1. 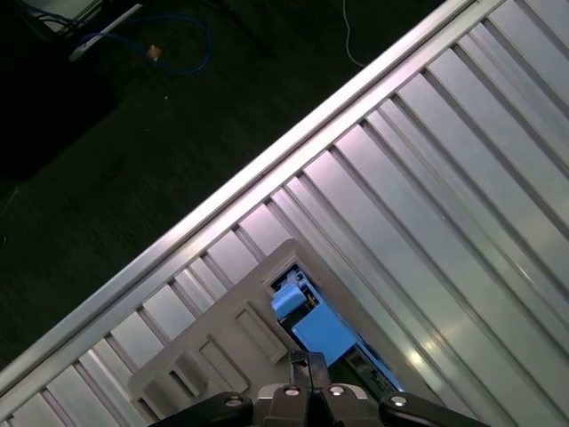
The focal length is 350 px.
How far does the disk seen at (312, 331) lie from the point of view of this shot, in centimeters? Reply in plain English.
Relative to the camera, the disk seen at (312, 331) sits at a depth of 17.9 centimetres.
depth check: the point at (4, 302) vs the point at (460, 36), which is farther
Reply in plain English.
Comparing the point at (4, 302) with the point at (460, 36), the object at greater depth is the point at (4, 302).
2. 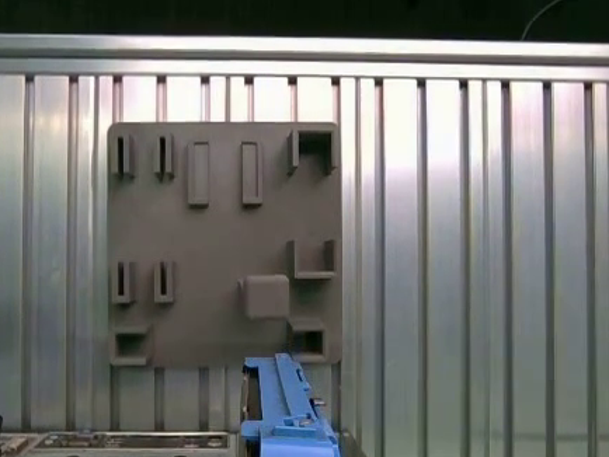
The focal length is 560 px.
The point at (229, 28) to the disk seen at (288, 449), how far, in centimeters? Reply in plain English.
The disk seen at (288, 449) lies at a distance from the point at (229, 28) of about 135.2 centimetres.
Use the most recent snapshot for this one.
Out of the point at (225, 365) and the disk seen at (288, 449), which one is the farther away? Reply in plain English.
Between the disk seen at (288, 449) and the point at (225, 365), the one that lies farther from the camera is the point at (225, 365).
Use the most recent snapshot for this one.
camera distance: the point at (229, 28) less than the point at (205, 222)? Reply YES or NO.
NO
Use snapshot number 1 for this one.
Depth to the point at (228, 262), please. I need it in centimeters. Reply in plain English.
From the lens, the point at (228, 262) is about 33.3 centimetres away.
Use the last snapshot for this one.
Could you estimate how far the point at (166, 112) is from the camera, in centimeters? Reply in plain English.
Judging by eye, the point at (166, 112) is 49.8 centimetres from the camera.
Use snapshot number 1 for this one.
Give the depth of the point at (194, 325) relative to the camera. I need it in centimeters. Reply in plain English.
The point at (194, 325) lies at roughly 32.3 centimetres from the camera.
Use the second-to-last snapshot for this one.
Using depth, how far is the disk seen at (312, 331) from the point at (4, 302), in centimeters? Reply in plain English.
The estimated distance from the point at (4, 302) to the disk seen at (312, 331) is 136.1 centimetres.
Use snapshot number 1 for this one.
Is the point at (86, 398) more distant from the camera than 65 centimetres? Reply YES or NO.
NO
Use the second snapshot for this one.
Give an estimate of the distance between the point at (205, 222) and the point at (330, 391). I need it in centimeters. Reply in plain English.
Going straight from the point at (205, 222) to the point at (330, 391) covers 18.9 centimetres.
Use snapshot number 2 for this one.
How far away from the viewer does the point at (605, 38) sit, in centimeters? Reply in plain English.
From where the picture was taken, the point at (605, 38) is about 147.8 centimetres away.
